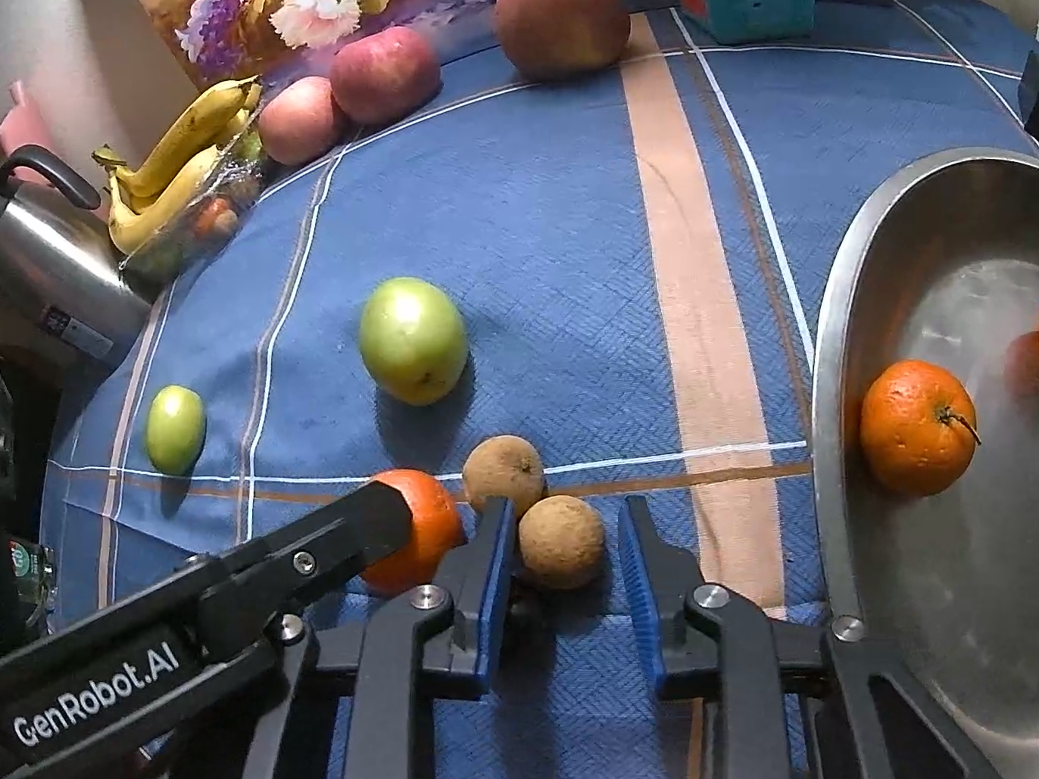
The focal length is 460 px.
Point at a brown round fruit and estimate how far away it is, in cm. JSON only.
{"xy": [507, 466], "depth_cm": 13.1}
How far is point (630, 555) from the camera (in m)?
0.104
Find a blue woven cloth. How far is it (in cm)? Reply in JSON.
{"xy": [510, 193], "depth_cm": 19.2}
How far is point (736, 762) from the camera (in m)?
0.041
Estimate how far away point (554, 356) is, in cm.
15.6
